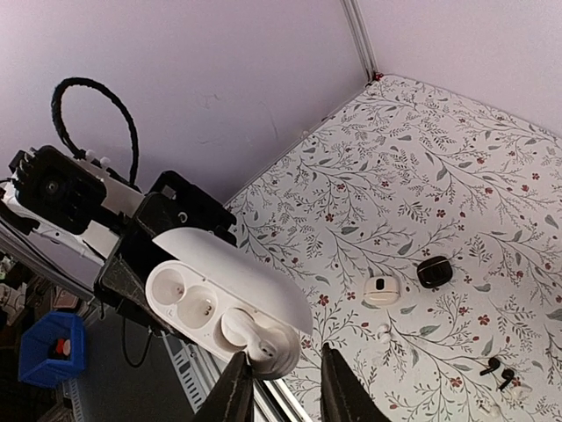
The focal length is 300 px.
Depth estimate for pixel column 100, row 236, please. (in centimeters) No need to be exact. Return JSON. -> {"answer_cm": 17}
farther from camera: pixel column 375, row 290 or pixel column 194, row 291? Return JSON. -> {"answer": "pixel column 375, row 290"}
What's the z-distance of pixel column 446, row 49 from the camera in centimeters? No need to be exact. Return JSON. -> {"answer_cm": 55}
